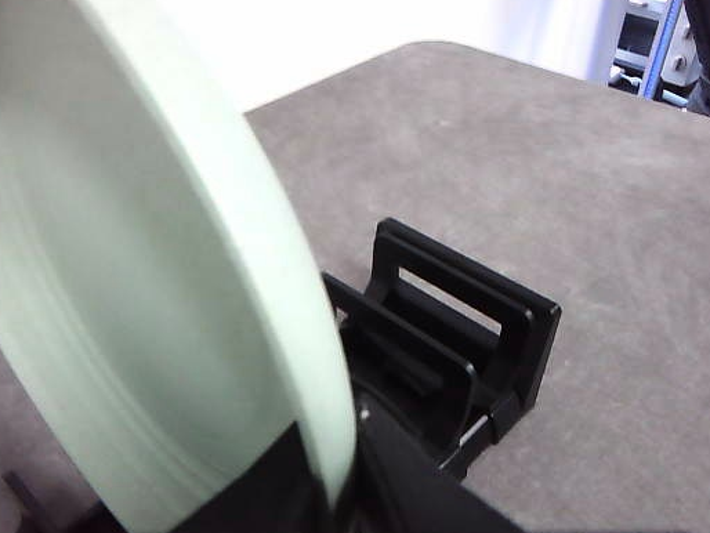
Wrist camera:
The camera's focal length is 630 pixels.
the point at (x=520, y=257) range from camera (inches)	18.9
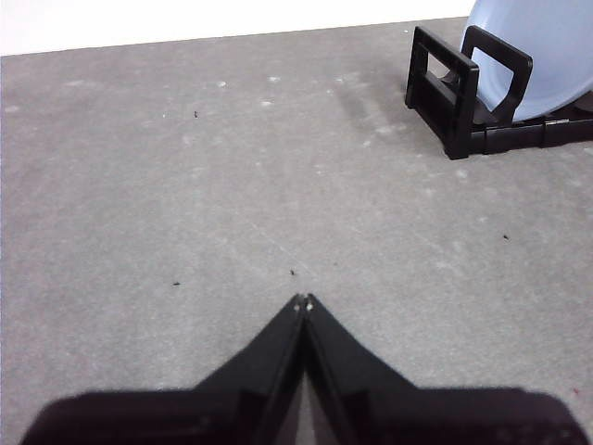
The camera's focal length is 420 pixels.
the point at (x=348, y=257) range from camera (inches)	10.9
